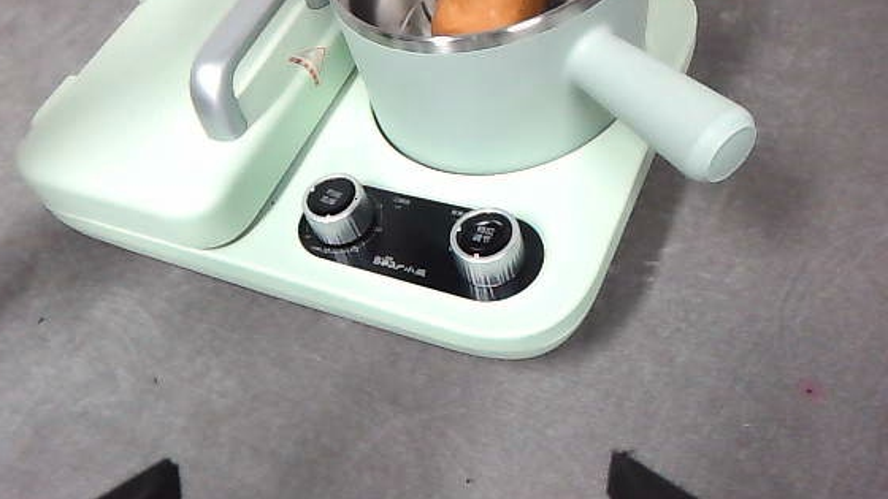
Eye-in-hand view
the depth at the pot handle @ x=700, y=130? About 276 millimeters
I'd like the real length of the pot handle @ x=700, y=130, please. About 86 millimeters
